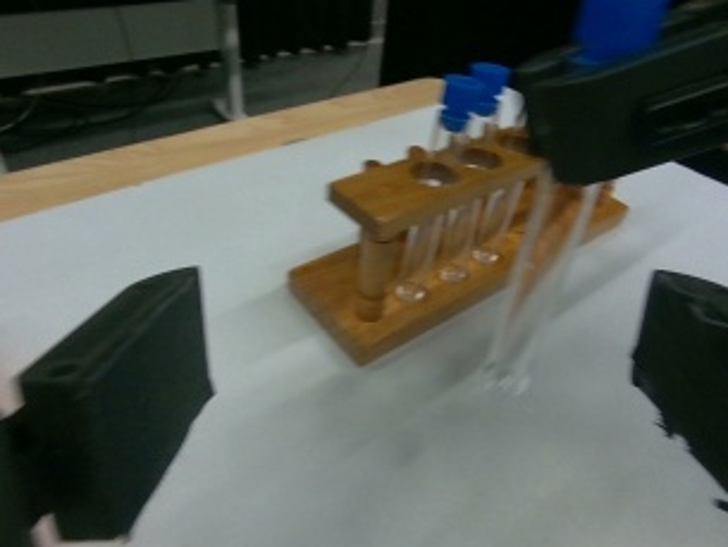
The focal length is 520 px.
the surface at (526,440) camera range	22.8 centimetres.
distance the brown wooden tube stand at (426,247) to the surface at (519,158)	6.2 centimetres.
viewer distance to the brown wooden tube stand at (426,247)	25.2 centimetres.
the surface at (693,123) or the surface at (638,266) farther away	The surface at (638,266).
